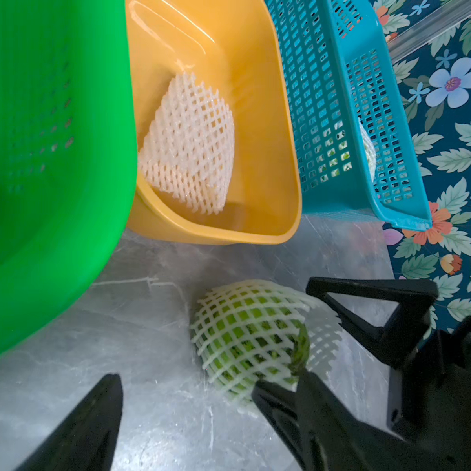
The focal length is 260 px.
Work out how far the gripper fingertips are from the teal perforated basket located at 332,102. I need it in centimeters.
Approximately 27.6 centimeters.
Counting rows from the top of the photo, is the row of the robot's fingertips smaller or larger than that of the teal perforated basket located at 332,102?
Larger.
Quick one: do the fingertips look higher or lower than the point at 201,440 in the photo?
Higher.
